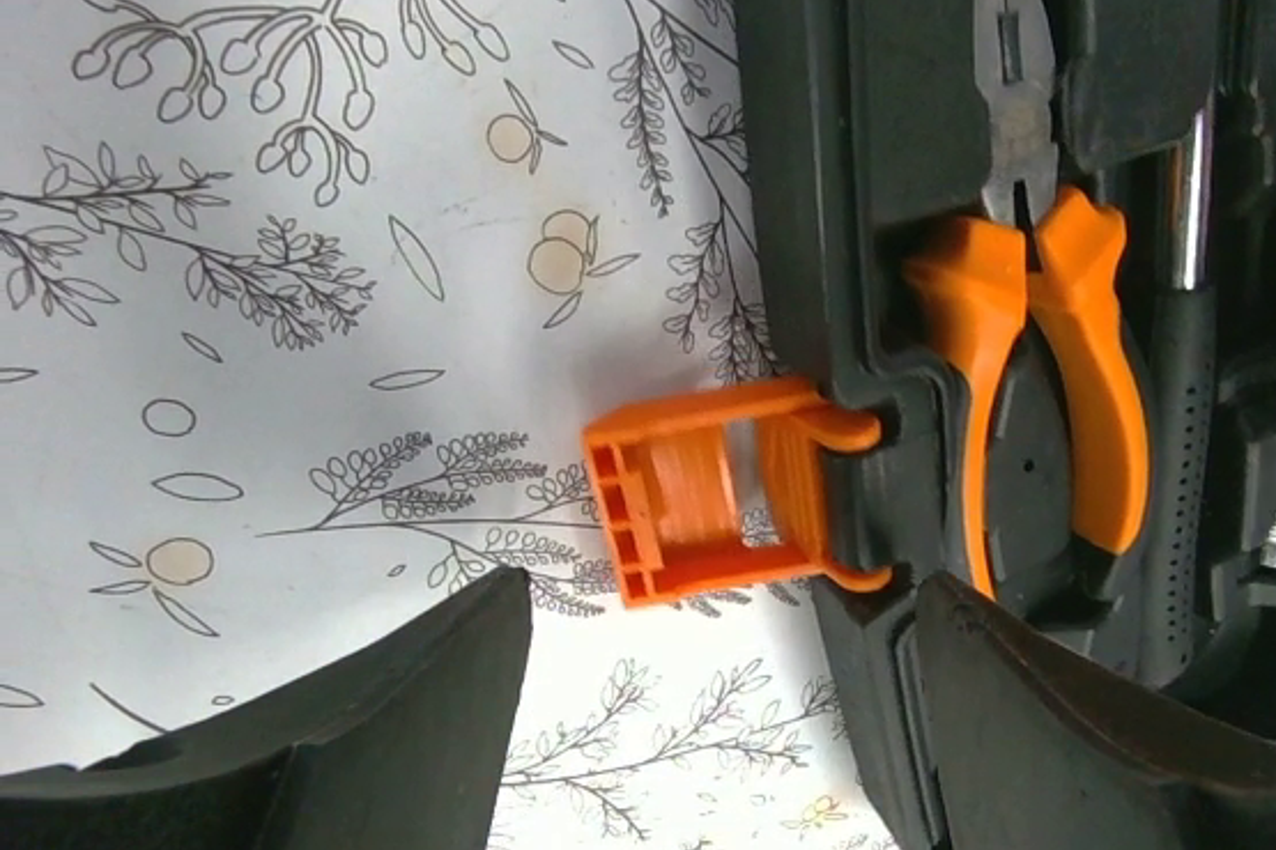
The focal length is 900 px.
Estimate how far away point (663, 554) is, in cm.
15.9
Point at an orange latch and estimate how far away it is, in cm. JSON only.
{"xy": [660, 474], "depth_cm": 15.6}
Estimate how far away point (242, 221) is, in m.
0.12
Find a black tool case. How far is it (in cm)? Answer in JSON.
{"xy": [865, 109], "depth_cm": 12.6}
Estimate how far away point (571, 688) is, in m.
0.17
